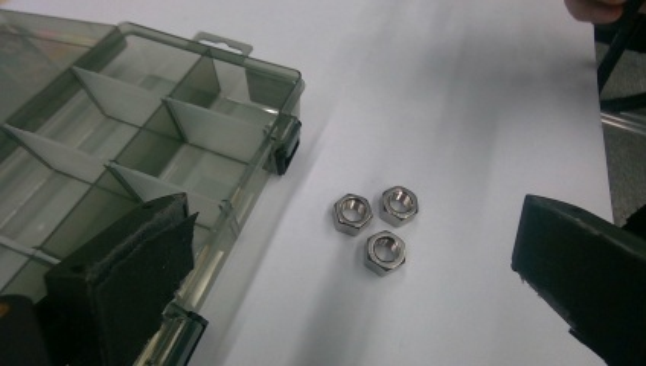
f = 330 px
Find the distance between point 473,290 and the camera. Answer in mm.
184 millimetres
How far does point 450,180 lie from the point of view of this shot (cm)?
22.0 centimetres
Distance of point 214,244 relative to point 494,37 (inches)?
12.0 inches
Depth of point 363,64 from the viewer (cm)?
27.3 centimetres
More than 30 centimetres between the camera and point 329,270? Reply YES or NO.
NO
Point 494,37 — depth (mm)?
304 millimetres
